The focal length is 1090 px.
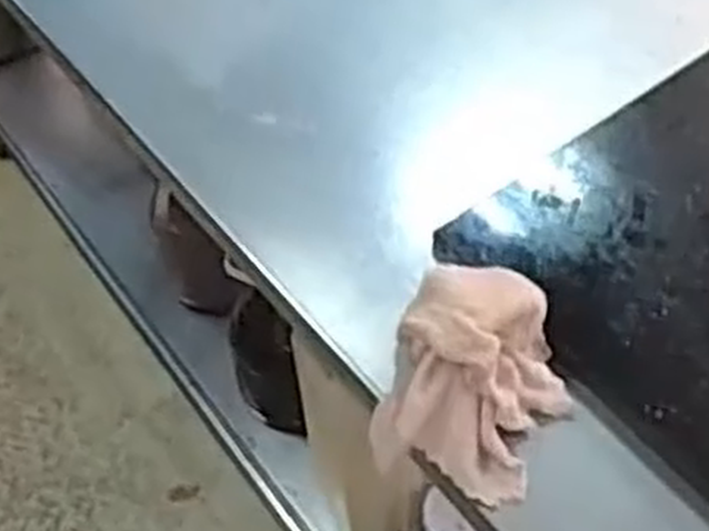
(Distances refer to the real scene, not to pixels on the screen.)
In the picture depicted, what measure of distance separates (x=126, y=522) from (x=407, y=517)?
22.32 inches

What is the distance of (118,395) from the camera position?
1.836 m

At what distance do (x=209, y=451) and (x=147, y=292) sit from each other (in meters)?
0.270

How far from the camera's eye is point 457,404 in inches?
29.34

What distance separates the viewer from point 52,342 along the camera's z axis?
192.2cm

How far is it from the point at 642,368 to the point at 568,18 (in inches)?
17.25

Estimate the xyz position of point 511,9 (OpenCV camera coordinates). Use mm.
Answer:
(159, -259, 1083)

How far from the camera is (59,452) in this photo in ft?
5.915

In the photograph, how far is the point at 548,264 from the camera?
2.707 ft

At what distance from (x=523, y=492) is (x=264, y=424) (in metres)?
0.885

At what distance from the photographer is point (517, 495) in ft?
2.393

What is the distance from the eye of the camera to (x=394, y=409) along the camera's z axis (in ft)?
2.510

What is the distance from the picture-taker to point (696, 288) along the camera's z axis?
2.587 ft

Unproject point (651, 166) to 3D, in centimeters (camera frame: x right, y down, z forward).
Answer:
(24.5, -8.2, 88.6)

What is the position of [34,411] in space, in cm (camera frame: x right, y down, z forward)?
(-53.0, 24.1, 185.7)

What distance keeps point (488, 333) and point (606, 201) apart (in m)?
0.202

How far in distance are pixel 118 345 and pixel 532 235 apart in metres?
1.170

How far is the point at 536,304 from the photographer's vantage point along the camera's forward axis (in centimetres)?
77.1
